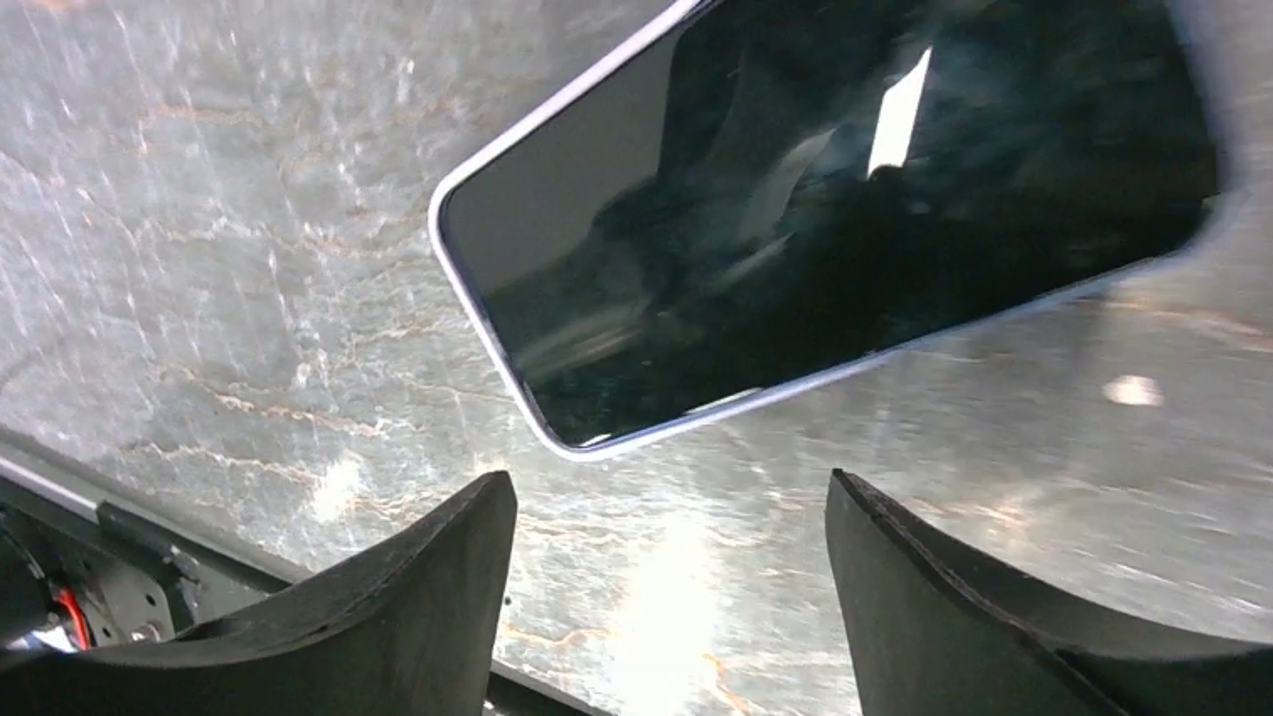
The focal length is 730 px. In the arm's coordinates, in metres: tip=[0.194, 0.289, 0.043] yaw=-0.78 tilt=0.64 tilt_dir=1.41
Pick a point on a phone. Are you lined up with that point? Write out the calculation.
Phone: at (822, 177)
Where the gripper would land if lowered vertically: (722, 433)
Gap right in the image ≈ 0.023 m
Gap up in the image ≈ 0.061 m
Image right, in the arm's axes = (cos(yaw), sin(yaw)) = (cos(-0.78), sin(-0.78)) = (0.711, -0.703)
Image up, in the arm's axes = (-sin(yaw), cos(yaw)) = (0.703, 0.711)
Move = gap right × image right + gap up × image up = 0.023 × (0.711, -0.703) + 0.061 × (0.703, 0.711) = (0.059, 0.027) m
Goal = tip + move = (0.194, 0.289) + (0.059, 0.027) = (0.253, 0.316) m
Length of the move = √(0.059² + 0.027²) = 0.065 m
Lined up (within 0.02 m)? 0.065 ≥ 0.02, so no
